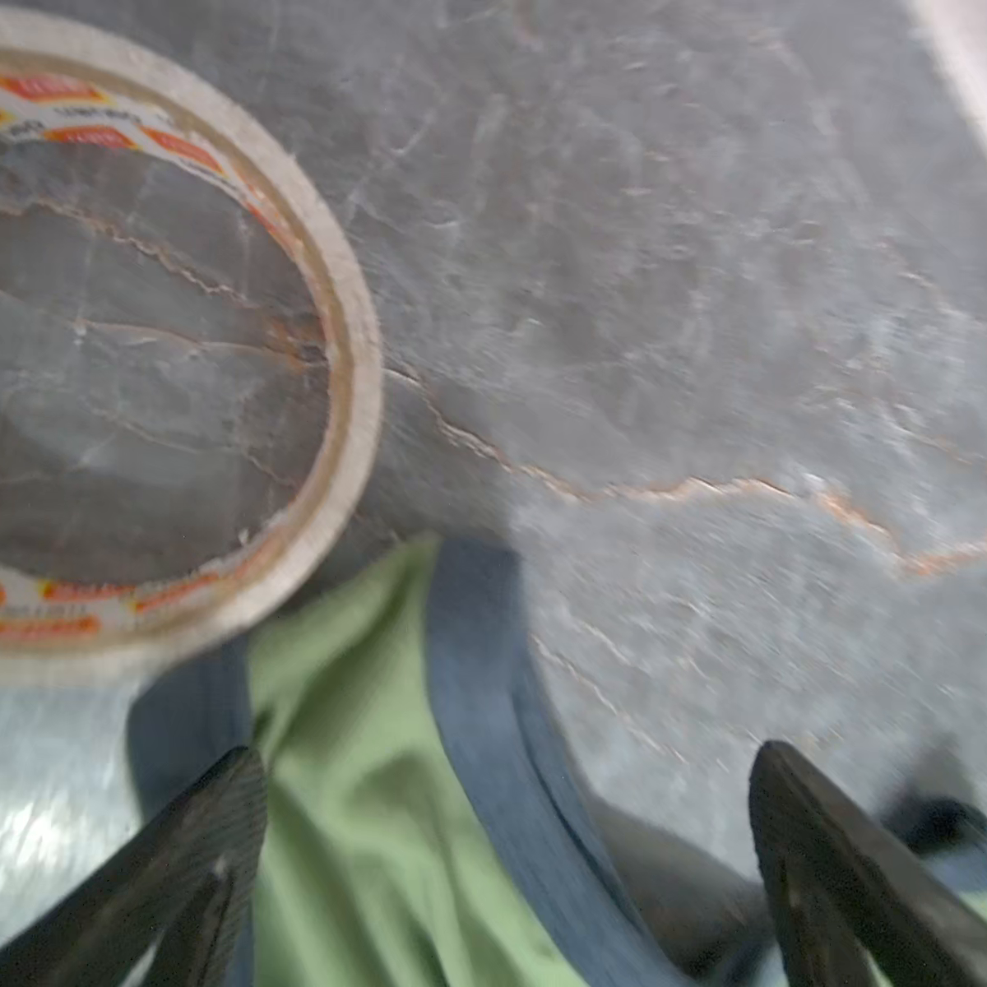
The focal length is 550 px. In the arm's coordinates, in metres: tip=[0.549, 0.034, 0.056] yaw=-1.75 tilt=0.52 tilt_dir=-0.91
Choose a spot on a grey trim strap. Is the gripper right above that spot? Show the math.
Grey trim strap: pixel (503, 742)
Going straight down, the gripper lands at: (451, 702)
Offset right in the picture ≈ 0.012 m
Offset up in the picture ≈ -0.012 m
Picture right, in the arm's axes = (cos(yaw), sin(yaw)) = (cos(-1.75), sin(-1.75)) = (-0.178, -0.984)
Picture up, in the arm's axes = (-sin(yaw), cos(yaw)) = (0.984, -0.178)
Move = offset right × picture right + offset up × picture up = 0.012 × (-0.178, -0.984) + (-0.012) × (0.984, -0.178) = (-0.014, -0.010) m
Target = tip + move = (0.549, 0.034) + (-0.014, -0.010) = (0.535, 0.024) m
Distance to move = √((-0.014)² + (-0.010)²) = 0.017 m
Lined up (within 0.02 m)? 0.017 < 0.02, so yes
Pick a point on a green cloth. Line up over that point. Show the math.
Green cloth: pixel (388, 899)
Going straight down, the gripper lands at: (451, 702)
Offset right in the picture ≈ -0.015 m
Offset up in the picture ≈ -0.043 m
Picture right, in the arm's axes = (cos(yaw), sin(yaw)) = (cos(-1.75), sin(-1.75)) = (-0.178, -0.984)
Picture up, in the arm's axes = (-sin(yaw), cos(yaw)) = (0.984, -0.178)
Move = offset right × picture right + offset up × picture up = -0.015 × (-0.178, -0.984) + (-0.043) × (0.984, -0.178) = (-0.040, 0.022) m
Target = tip + move = (0.549, 0.034) + (-0.040, 0.022) = (0.509, 0.056) m
Distance to move = √((-0.040)² + 0.022²) = 0.046 m
Already lined up (within 0.02 m)? 0.046 ≥ 0.02, so no
